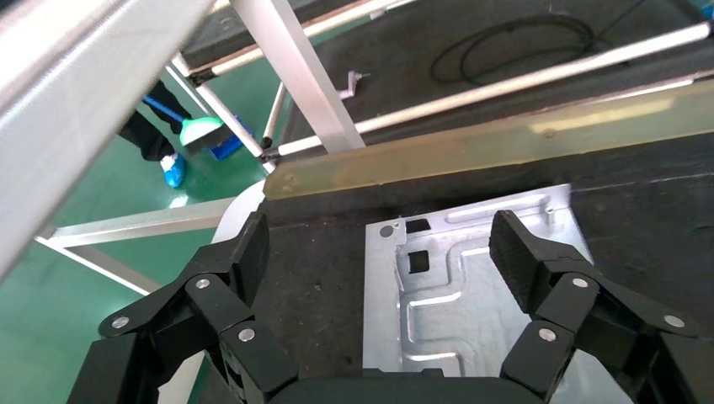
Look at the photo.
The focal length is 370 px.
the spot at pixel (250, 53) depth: 78.4 centimeters
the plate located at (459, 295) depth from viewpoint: 19.8 centimeters
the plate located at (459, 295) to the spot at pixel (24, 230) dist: 18.5 centimeters
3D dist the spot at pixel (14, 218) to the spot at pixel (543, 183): 24.2 centimeters
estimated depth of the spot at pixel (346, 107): 106.5 centimeters
